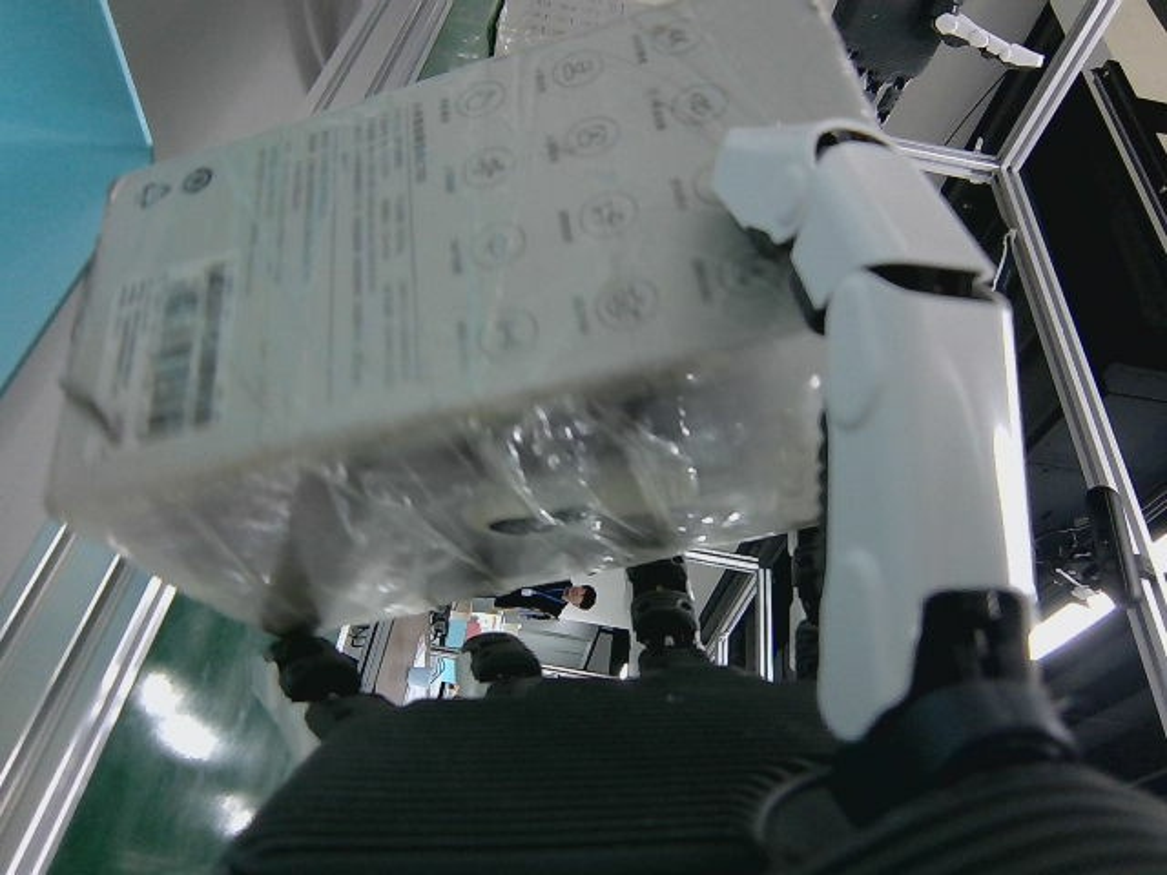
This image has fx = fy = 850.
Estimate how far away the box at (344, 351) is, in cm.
14.6
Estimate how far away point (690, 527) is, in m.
0.178
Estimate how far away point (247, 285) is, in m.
0.154
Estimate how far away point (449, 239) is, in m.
0.148
